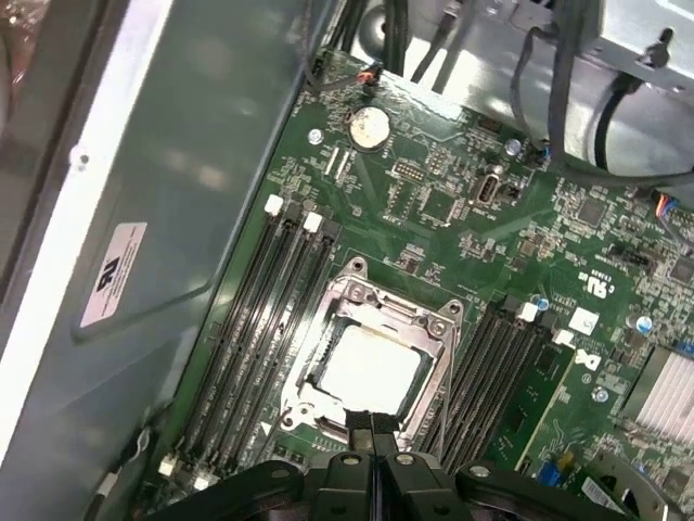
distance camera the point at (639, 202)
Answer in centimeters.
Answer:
22.2 cm.
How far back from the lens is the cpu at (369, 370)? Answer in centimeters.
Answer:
Its depth is about 22.6 cm.
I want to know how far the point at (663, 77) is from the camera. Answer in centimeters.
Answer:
The point at (663, 77) sits about 14.3 cm away.
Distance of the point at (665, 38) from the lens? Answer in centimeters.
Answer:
Close to 13.6 cm.
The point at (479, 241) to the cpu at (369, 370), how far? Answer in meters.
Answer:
It's about 0.090 m.
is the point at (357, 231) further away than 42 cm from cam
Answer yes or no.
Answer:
no
